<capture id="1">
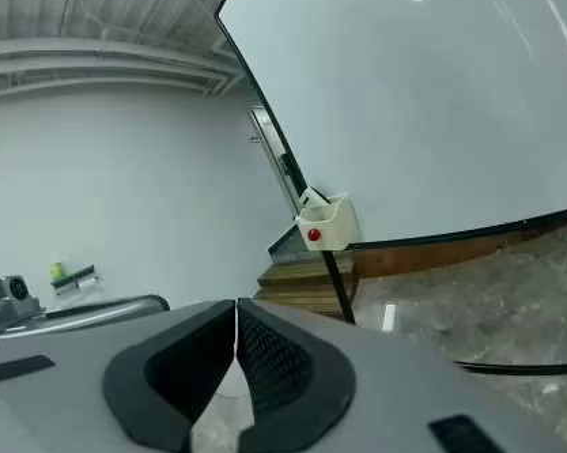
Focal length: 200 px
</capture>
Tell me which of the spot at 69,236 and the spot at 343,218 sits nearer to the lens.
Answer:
The spot at 343,218
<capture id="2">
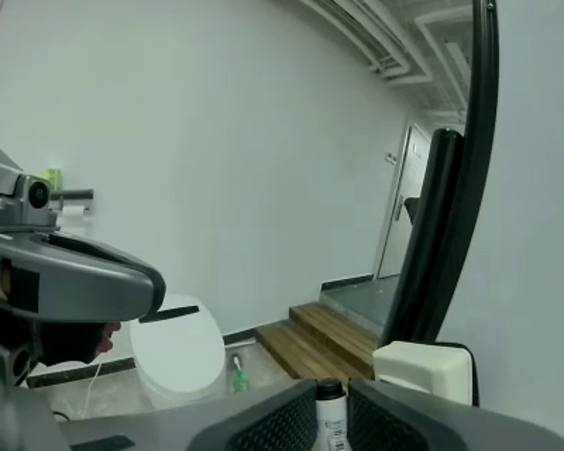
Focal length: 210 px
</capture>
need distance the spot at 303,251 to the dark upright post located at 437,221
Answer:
Approx. 5.6 feet
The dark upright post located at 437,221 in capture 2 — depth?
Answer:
Approx. 0.4 feet
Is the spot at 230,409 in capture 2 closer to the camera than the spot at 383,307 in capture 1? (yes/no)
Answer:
Yes
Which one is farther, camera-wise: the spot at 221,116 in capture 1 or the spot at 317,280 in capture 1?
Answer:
The spot at 221,116 in capture 1
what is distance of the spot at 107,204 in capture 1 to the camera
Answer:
Approx. 3.8 feet
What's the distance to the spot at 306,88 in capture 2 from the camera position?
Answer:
Approx. 5.1 feet
